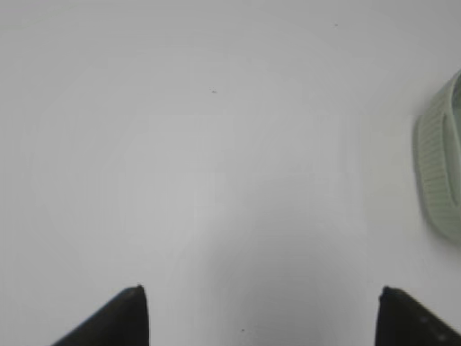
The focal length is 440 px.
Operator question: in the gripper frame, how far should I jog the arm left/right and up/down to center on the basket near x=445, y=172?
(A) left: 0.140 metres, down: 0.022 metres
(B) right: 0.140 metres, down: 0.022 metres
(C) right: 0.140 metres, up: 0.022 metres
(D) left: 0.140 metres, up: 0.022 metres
B

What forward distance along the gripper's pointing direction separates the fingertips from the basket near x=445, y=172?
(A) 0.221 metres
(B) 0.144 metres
A

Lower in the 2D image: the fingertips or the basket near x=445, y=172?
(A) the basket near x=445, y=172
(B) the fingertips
B

